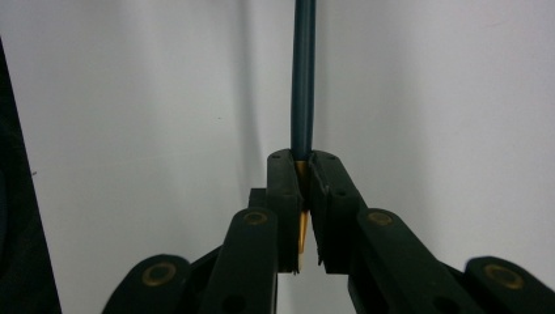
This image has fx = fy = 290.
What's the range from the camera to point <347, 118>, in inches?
Roughly 5.7 inches.
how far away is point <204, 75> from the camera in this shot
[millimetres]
Roughly 137 millimetres.
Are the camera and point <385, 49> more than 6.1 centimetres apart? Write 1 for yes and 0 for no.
1
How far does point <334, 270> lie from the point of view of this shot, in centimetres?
Roughly 7.3 centimetres.
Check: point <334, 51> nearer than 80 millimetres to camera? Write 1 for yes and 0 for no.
0
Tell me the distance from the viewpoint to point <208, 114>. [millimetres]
Roughly 138 millimetres.
